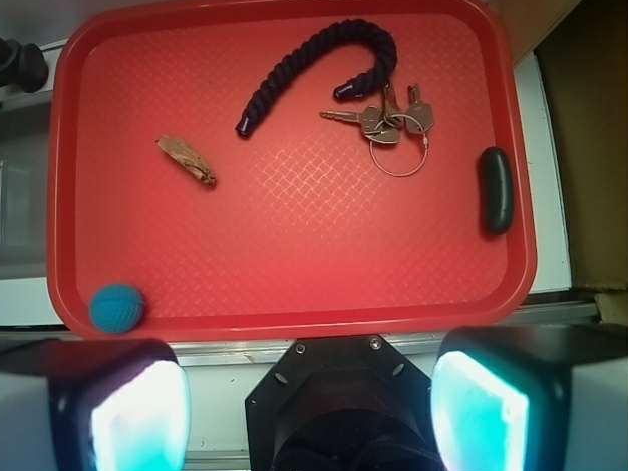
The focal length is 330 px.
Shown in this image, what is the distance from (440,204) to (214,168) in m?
0.208

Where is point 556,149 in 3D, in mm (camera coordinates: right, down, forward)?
(237, -84, 318)

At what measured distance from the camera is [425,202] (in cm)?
29.9

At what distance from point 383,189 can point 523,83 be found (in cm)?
18.4

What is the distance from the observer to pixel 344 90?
0.976ft

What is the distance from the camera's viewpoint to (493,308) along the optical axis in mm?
278

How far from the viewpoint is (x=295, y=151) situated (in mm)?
302

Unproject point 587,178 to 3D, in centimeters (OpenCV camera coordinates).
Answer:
(24.3, -5.1, 28.5)

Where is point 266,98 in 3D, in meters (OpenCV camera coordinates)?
(-0.042, -0.123, 0.294)

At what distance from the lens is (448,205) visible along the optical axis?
0.982 feet

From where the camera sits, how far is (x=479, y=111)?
0.306 meters

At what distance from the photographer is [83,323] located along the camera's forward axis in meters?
0.263

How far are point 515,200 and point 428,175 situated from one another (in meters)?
0.076

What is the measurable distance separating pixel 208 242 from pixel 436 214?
206mm

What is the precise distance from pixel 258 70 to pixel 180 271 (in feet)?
0.658

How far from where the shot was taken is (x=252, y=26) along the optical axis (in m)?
0.311

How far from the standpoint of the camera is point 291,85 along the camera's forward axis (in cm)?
30.7

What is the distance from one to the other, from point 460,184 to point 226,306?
0.776 ft
